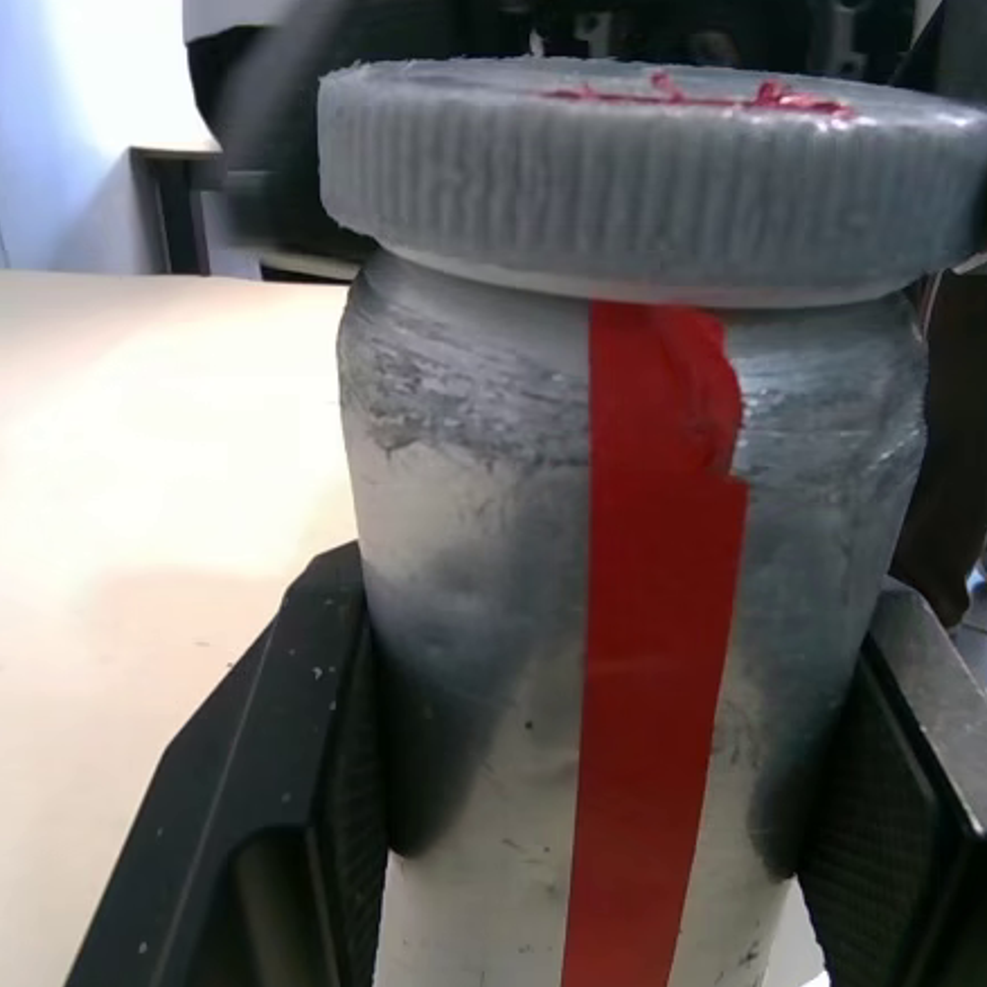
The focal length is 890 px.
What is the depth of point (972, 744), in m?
0.062
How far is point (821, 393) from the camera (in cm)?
5.9
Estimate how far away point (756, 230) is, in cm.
5.4
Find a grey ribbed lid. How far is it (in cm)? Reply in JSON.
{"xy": [602, 170], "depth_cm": 5.3}
